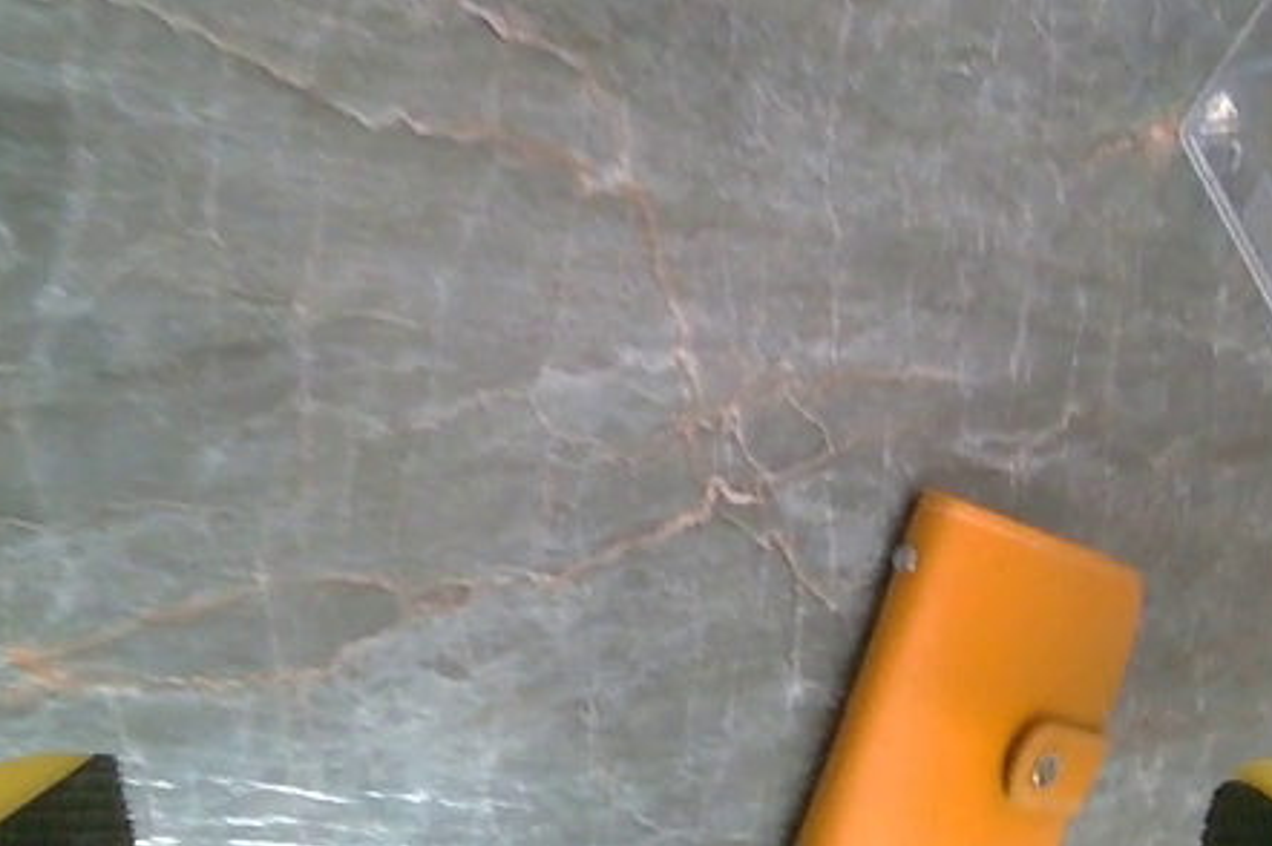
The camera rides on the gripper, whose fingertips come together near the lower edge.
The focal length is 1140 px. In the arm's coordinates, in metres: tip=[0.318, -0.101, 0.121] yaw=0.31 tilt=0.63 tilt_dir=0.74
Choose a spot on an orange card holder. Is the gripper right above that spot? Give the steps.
Orange card holder: pixel (968, 749)
Going straight down, the gripper lands at: (296, 496)
Gap right in the image ≈ 0.139 m
Gap up in the image ≈ -0.080 m
Image right, in the arm's axes = (cos(yaw), sin(yaw)) = (cos(0.31), sin(0.31)) = (0.952, 0.305)
Image up, in the arm's axes = (-sin(yaw), cos(yaw)) = (-0.305, 0.952)
Move = gap right · image right + gap up · image up = 0.139 · (0.952, 0.305) + (-0.080) · (-0.305, 0.952) = (0.157, -0.034) m
New position = tip + move = (0.318, -0.101) + (0.157, -0.034) = (0.475, -0.135) m
Distance to move = √(0.157² + (-0.034)²) = 0.161 m
Lined up (within 0.02 m)? 0.161 ≥ 0.02, so no
